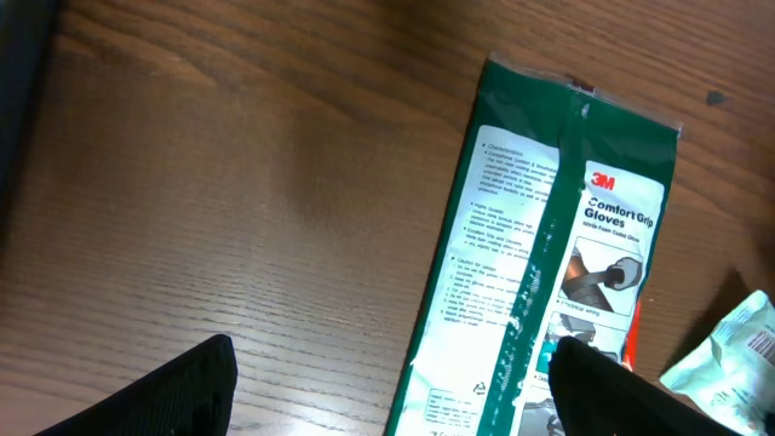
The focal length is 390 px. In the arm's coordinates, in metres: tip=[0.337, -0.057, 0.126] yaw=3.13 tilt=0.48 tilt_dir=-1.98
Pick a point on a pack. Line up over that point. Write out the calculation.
Pack: pixel (539, 274)
Going straight down, the gripper lands at: (343, 271)
Gap right in the image ≈ 0.115 m
Gap up in the image ≈ -0.002 m
Image right, in the arm's axes = (cos(yaw), sin(yaw)) = (cos(3.13), sin(3.13)) = (-1.000, 0.012)
Image up, in the arm's axes = (-sin(yaw), cos(yaw)) = (-0.012, -1.000)
Move = gap right × image right + gap up × image up = 0.115 × (-1.000, 0.012) + (-0.002) × (-0.012, -1.000) = (-0.115, 0.003) m
Target = tip + move = (0.337, -0.057) + (-0.115, 0.003) = (0.222, -0.054) m
Distance to move = √((-0.115)² + 0.003²) = 0.115 m
Lined up before the move (within 0.02 m)? 0.115 ≥ 0.02, so no
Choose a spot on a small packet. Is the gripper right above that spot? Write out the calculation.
Small packet: pixel (722, 376)
Going straight down, the gripper lands at: (343, 271)
Gap right in the image ≈ 0.257 m
Gap up in the image ≈ -0.076 m
Image right, in the arm's axes = (cos(yaw), sin(yaw)) = (cos(3.13), sin(3.13)) = (-1.000, 0.012)
Image up, in the arm's axes = (-sin(yaw), cos(yaw)) = (-0.012, -1.000)
Move = gap right × image right + gap up × image up = 0.257 × (-1.000, 0.012) + (-0.076) × (-0.012, -1.000) = (-0.256, 0.079) m
Target = tip + move = (0.337, -0.057) + (-0.256, 0.079) = (0.081, 0.022) m
Distance to move = √((-0.256)² + 0.079²) = 0.268 m
Lined up (within 0.02 m)? 0.268 ≥ 0.02, so no
